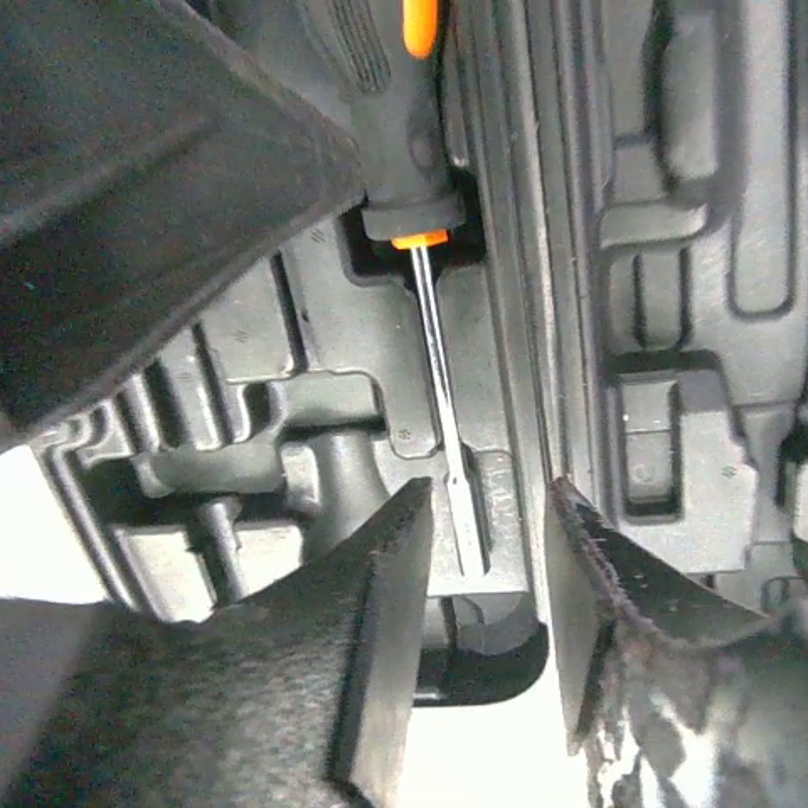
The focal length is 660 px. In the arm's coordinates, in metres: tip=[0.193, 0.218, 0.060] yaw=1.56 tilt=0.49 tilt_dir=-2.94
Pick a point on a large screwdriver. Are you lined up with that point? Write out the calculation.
Large screwdriver: pixel (377, 42)
Spot straight below the gripper: (504, 428)
Error right in the image ≈ -0.029 m
Error up in the image ≈ 0.095 m
Image right, in the arm's axes = (cos(yaw), sin(yaw)) = (cos(1.56), sin(1.56)) = (0.011, 1.000)
Image up, in the arm's axes = (-sin(yaw), cos(yaw)) = (-1.000, 0.011)
Move = error right × image right + error up × image up = -0.029 × (0.011, 1.000) + 0.095 × (-1.000, 0.011) = (-0.095, -0.028) m
New position = tip + move = (0.193, 0.218) + (-0.095, -0.028) = (0.098, 0.190) m
Distance to move = √((-0.095)² + (-0.028)²) = 0.099 m
Lined up (within 0.02 m)? 0.099 ≥ 0.02, so no
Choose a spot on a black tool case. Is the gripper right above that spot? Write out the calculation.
Black tool case: pixel (733, 276)
Spot straight below the gripper: (504, 428)
Error right in the image ≈ 0.059 m
Error up in the image ≈ 0.041 m
Image right, in the arm's axes = (cos(yaw), sin(yaw)) = (cos(1.56), sin(1.56)) = (0.011, 1.000)
Image up, in the arm's axes = (-sin(yaw), cos(yaw)) = (-1.000, 0.011)
Move = error right × image right + error up × image up = 0.059 × (0.011, 1.000) + 0.041 × (-1.000, 0.011) = (-0.040, 0.059) m
New position = tip + move = (0.193, 0.218) + (-0.040, 0.059) = (0.153, 0.277) m
Distance to move = √((-0.040)² + 0.059²) = 0.071 m
Lined up (within 0.02 m)? 0.071 ≥ 0.02, so no
